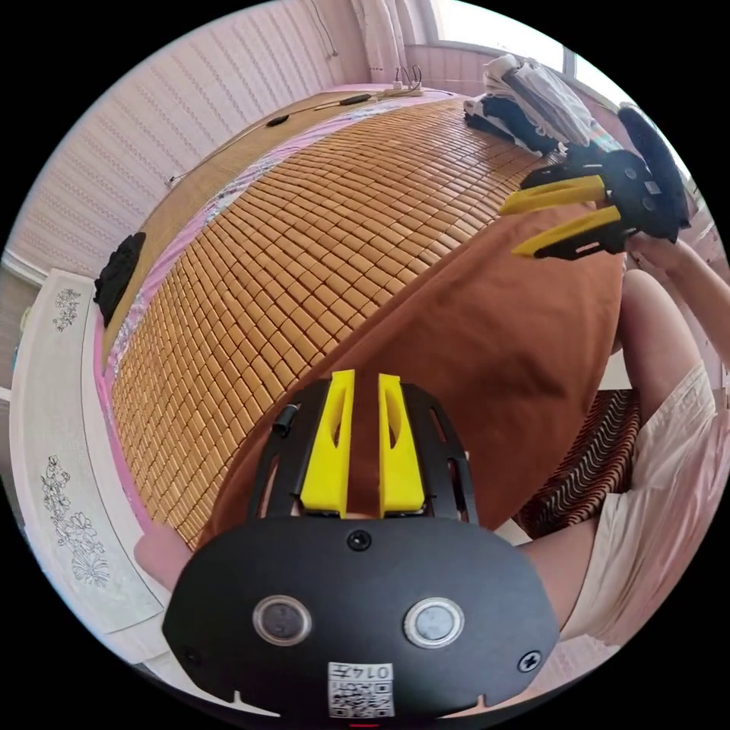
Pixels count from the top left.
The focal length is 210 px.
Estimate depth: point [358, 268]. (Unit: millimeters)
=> Somewhere near 306 millimeters.
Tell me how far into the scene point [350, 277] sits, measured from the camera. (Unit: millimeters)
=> It's 305 millimeters away.
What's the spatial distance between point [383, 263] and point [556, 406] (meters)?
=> Around 0.32 meters.
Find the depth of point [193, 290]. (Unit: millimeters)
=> I'd say 364 millimeters.
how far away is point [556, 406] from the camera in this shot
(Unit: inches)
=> Maybe 8 inches.
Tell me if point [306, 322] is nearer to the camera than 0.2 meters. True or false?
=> false
